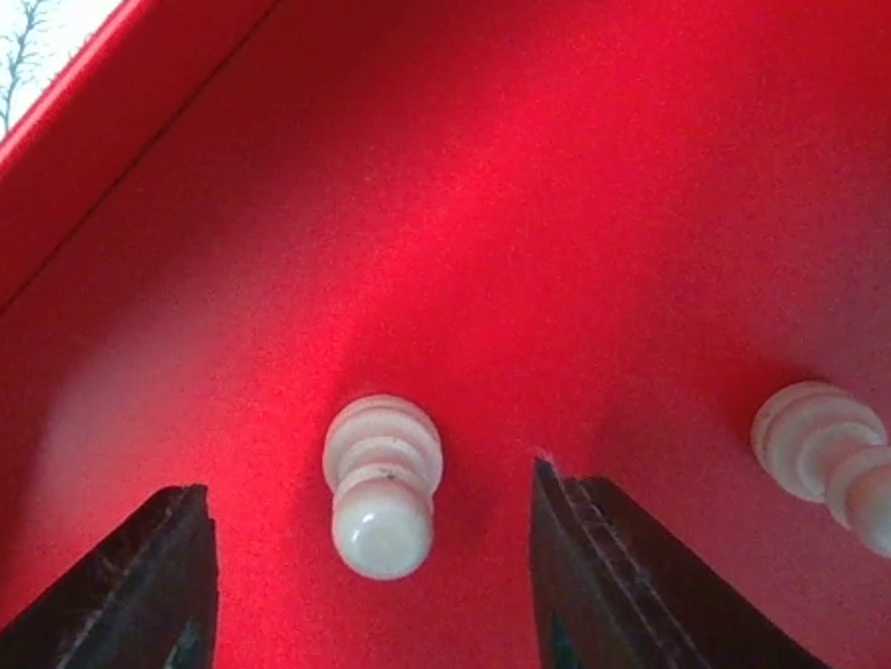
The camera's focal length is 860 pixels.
from the fingertips, is the red tray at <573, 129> under 0.03 m away
(yes/no)
Answer:
No.
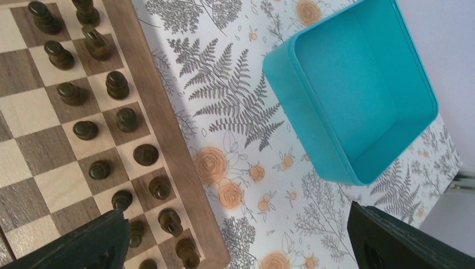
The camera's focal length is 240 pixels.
from the fingertips, is the board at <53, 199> under 0.31 m away
(yes/no)
Answer:
Yes.
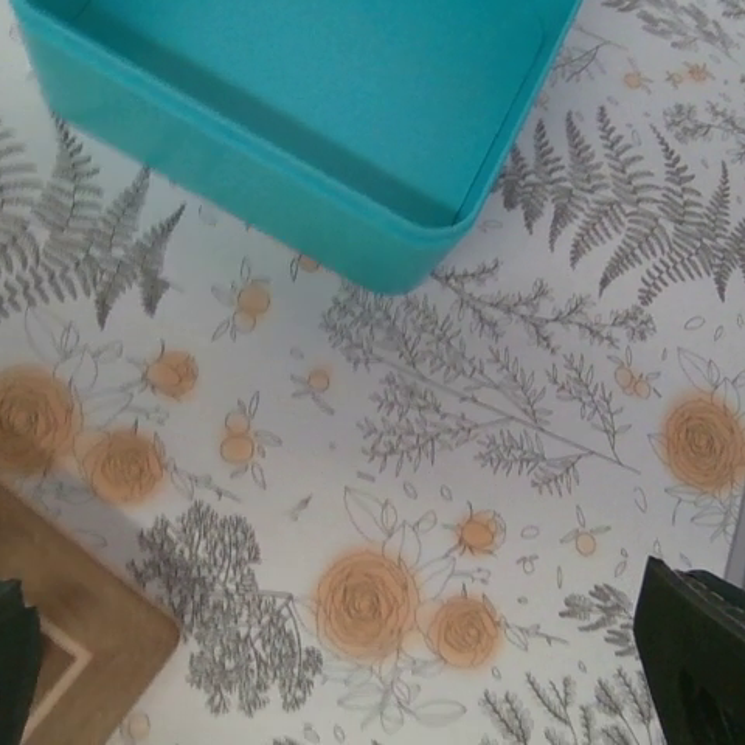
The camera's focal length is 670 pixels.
from the fingertips, is the tray at <323, 112> under 0.15 m away
(yes/no)
Answer:
No.
